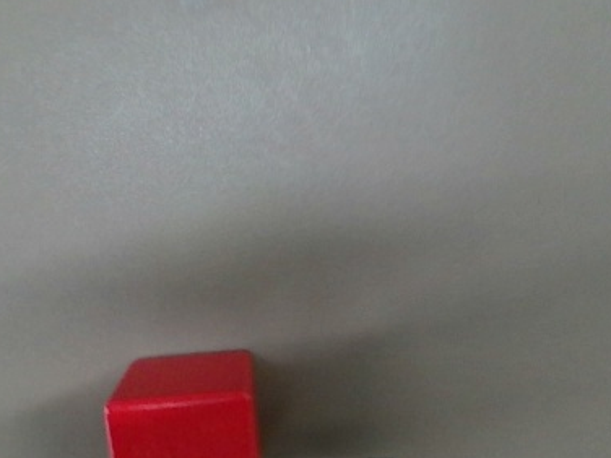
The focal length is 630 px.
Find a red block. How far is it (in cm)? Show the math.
Pixel: (181, 411)
Opposite edges: (111, 450), (257, 438)
Apparent size = sqrt((257 - 111)**2 + (450 - 438)**2) = 146 px
Actual size ~ 4.8 cm
Distance from the camera = focal length * actual size / apparent size = 630 * 4.8 / 146 = 20.7 cm
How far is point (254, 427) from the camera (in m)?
0.21
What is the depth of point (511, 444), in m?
0.25
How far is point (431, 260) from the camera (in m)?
0.25
